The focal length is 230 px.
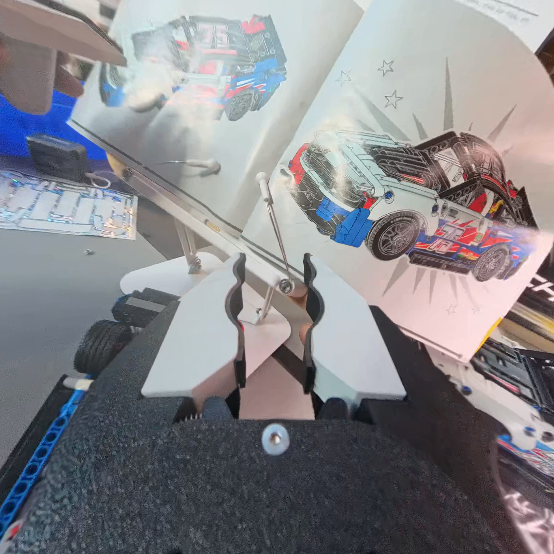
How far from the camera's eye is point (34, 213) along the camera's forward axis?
358mm

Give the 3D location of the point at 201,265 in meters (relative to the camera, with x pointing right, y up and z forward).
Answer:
(-0.124, 0.019, 0.379)

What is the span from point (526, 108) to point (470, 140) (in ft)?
0.134

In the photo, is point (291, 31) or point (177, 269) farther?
point (177, 269)

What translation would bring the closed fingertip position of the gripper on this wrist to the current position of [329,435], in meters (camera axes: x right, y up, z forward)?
(0.011, -0.049, -0.102)

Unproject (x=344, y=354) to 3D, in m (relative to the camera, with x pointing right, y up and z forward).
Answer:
(0.021, -0.024, 0.073)

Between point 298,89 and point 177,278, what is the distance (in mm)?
295

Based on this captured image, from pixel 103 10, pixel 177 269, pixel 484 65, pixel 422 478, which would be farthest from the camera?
pixel 103 10

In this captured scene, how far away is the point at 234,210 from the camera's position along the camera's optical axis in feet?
0.663

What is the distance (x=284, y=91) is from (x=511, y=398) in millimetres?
382

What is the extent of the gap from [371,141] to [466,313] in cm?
17.2

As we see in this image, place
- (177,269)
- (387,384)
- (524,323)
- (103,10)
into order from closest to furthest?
(387,384) → (524,323) → (177,269) → (103,10)

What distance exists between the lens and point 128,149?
0.732 feet

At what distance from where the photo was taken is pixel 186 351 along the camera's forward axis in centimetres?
7.4

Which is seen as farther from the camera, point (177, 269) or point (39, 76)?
point (177, 269)

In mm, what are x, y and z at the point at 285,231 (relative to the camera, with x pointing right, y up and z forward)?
(7, 36, 185)

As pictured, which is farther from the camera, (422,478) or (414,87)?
(414,87)

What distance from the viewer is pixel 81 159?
44.4 cm

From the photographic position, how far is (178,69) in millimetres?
210

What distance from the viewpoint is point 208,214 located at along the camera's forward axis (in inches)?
8.33

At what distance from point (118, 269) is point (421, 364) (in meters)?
0.391

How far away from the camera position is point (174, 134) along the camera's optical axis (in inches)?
8.46

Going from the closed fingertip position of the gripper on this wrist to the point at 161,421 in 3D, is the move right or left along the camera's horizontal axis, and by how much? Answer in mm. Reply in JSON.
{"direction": "left", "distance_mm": 28}

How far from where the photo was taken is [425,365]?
7.0cm

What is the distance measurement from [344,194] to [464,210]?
0.089 m

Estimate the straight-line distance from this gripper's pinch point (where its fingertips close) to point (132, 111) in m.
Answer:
0.209

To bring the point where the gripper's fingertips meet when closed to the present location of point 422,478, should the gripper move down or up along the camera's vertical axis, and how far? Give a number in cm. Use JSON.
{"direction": "down", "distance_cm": 5.3}
